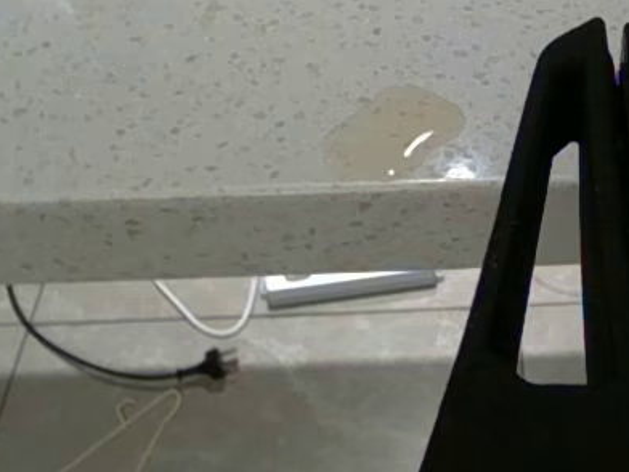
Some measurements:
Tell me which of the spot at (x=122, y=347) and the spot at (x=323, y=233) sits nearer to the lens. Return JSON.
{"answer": "spot at (x=323, y=233)"}
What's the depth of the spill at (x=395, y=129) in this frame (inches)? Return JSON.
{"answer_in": 13.2}
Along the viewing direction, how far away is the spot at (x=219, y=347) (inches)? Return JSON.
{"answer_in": 53.2}
